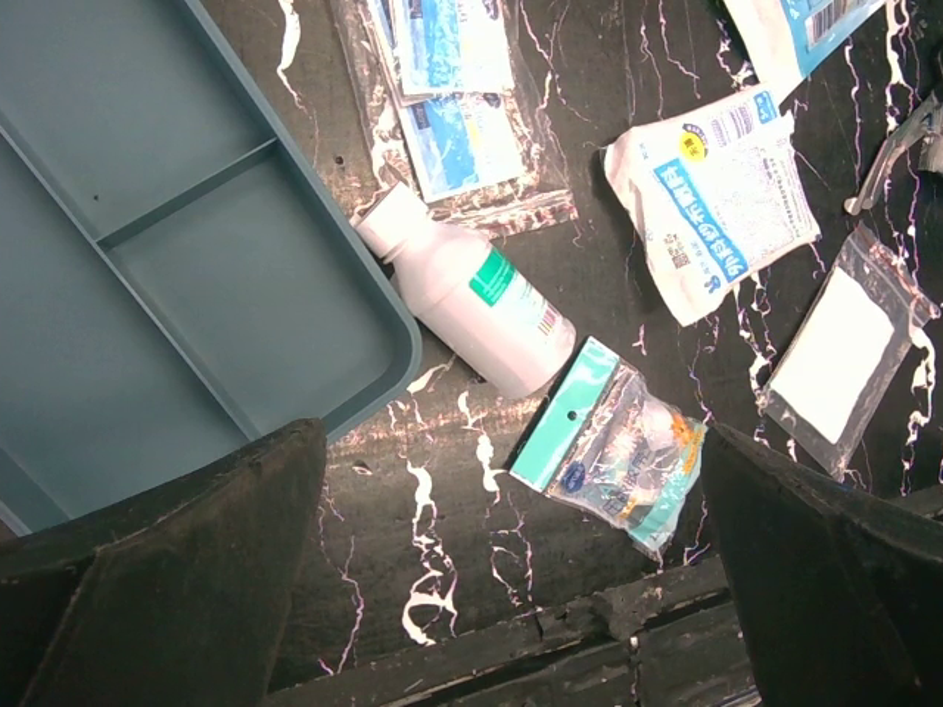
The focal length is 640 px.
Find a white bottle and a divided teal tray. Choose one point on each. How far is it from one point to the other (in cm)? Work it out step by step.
White bottle: at (464, 290), depth ≈ 25.2 cm
Divided teal tray: at (156, 305), depth ≈ 25.0 cm
Offset across the image ≈ 12.2 cm
Depth offset = 25.2 - 25.0 = 0.2 cm
Straight-line distance = √(offset across the image² + depth offset²) = √(12.2² + 0.2²) = 12.2 cm
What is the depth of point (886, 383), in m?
0.409
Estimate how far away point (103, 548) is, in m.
0.074
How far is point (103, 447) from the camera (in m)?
0.247
